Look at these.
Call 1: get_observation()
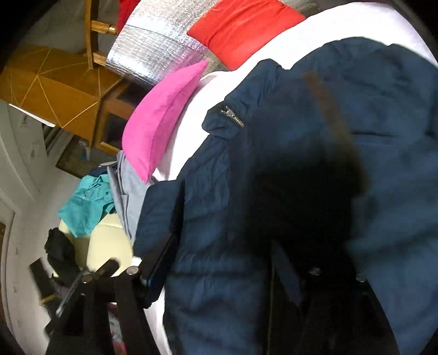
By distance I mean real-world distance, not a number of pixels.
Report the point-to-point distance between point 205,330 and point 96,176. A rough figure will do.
About 95 centimetres.
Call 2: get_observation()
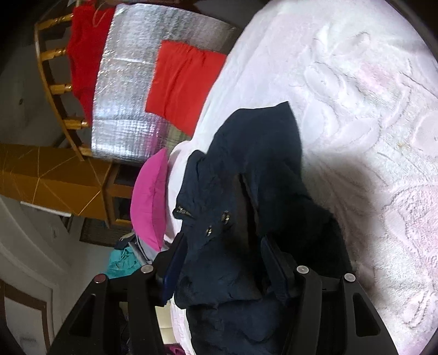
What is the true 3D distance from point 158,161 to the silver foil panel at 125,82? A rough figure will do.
About 54 centimetres.
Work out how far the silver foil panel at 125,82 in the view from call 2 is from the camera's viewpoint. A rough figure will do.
About 63 centimetres.
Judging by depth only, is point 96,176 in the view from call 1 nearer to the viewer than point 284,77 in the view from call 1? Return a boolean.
False
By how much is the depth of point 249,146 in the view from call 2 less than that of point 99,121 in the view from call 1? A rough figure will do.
53 centimetres.
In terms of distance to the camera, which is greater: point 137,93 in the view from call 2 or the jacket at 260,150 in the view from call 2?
Point 137,93 in the view from call 2.
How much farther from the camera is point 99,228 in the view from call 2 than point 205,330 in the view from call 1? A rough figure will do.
363 centimetres.
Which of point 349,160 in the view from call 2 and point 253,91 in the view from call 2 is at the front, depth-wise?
Point 349,160 in the view from call 2.
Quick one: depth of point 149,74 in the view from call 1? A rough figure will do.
About 70 centimetres.
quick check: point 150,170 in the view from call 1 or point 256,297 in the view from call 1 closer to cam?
Point 256,297 in the view from call 1.
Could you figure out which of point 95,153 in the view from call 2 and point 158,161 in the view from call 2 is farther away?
Point 95,153 in the view from call 2.
